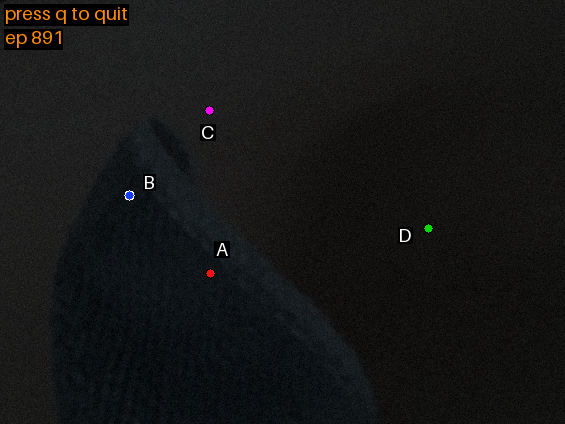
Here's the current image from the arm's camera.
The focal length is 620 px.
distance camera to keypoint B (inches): 3.6
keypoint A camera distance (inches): 3.4
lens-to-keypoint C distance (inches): 7.5
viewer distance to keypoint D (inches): 7.4
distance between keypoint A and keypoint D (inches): 4.5
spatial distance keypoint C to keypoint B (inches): 4.1
